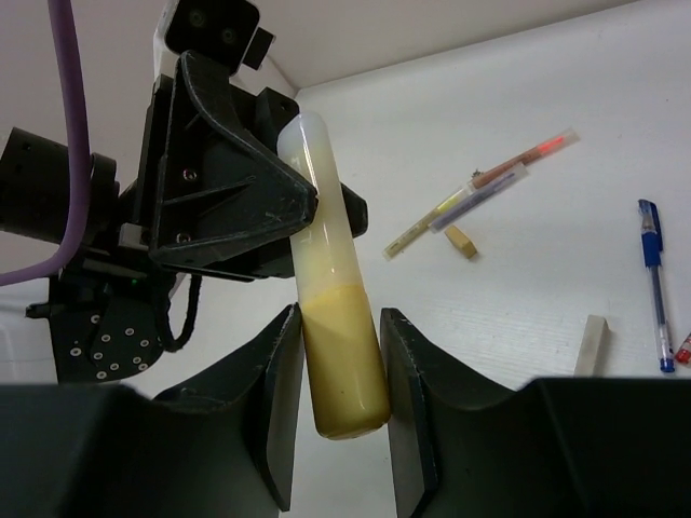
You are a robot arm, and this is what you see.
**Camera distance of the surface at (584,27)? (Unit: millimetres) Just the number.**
519

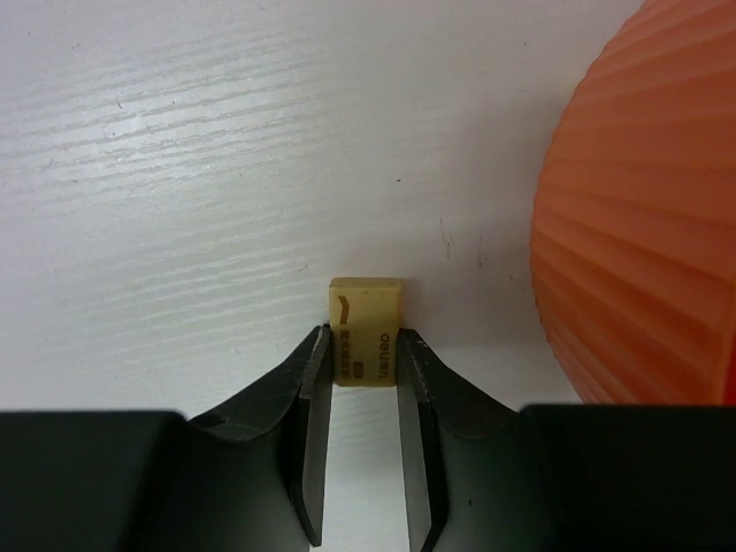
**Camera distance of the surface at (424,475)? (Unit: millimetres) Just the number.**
72

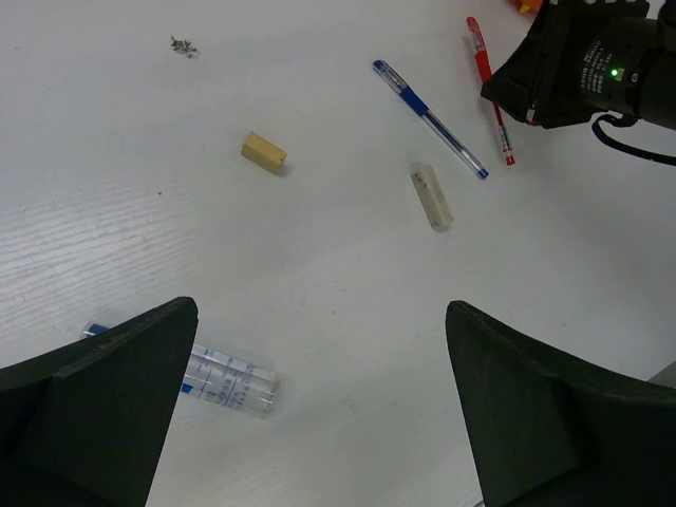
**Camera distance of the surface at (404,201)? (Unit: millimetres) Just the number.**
365

